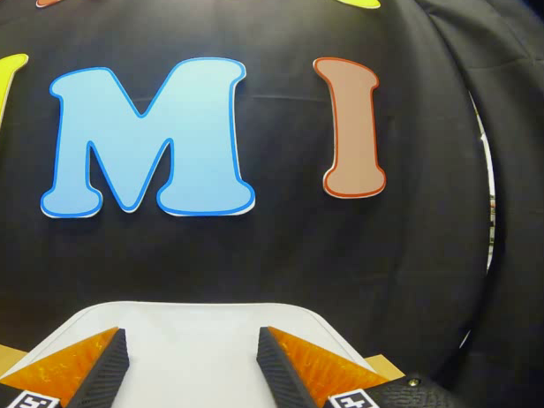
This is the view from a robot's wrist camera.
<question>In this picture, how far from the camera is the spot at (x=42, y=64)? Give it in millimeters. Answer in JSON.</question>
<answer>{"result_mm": 322}</answer>
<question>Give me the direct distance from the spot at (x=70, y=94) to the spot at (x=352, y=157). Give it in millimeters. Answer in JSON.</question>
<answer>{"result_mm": 493}</answer>
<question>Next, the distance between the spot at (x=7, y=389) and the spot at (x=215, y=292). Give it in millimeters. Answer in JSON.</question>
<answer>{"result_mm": 393}</answer>
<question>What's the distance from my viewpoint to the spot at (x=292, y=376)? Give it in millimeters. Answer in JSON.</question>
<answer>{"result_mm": 94}</answer>
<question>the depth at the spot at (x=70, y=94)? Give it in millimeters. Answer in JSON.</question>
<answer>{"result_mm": 336}</answer>
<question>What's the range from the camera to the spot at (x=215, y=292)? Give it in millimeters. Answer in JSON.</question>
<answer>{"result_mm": 420}</answer>
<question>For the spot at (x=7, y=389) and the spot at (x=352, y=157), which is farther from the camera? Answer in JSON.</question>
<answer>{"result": "spot at (x=352, y=157)"}</answer>
